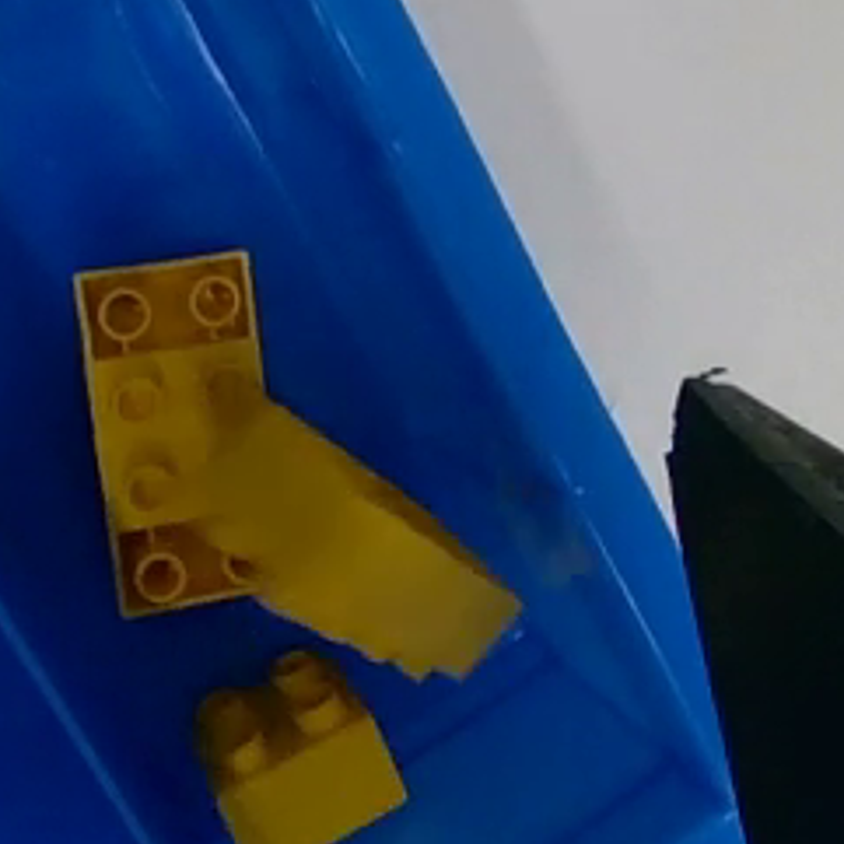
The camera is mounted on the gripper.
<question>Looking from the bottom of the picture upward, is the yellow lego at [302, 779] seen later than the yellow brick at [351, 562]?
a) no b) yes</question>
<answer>a</answer>
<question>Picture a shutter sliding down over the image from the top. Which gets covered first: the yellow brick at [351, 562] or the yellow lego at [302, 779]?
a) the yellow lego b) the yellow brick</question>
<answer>b</answer>
